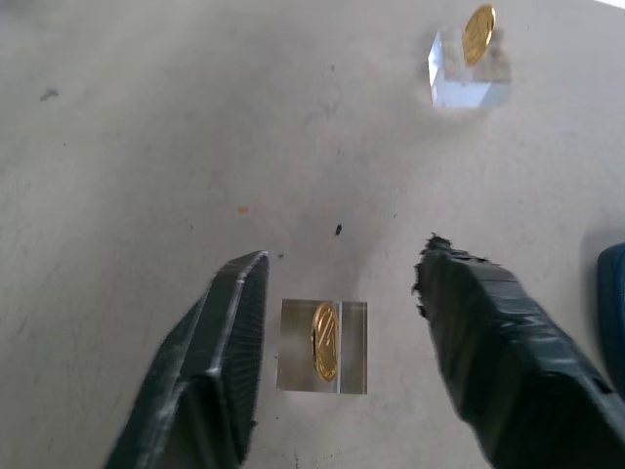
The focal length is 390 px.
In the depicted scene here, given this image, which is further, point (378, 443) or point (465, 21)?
point (465, 21)

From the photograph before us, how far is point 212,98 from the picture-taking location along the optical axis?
0.181 m

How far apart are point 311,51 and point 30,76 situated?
0.451 feet

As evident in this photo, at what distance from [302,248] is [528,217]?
0.313 feet

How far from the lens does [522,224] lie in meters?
0.157

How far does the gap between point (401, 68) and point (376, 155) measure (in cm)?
5.4

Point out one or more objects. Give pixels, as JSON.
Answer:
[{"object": "clear holder", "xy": [322, 347]}]

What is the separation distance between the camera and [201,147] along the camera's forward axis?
17.0cm

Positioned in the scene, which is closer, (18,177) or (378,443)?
(378,443)

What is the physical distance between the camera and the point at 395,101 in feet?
0.598

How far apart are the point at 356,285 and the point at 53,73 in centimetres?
17.8

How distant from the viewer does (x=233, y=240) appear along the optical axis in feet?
0.498

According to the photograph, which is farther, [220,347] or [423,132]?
[423,132]

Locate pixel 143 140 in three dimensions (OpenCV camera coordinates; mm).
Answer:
(-73, -42, 171)

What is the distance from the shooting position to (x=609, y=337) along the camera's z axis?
0.136 metres

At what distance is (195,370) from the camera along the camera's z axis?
6.2cm

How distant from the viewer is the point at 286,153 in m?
0.169

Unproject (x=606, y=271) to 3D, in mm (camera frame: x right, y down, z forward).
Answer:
(114, 14, 144)
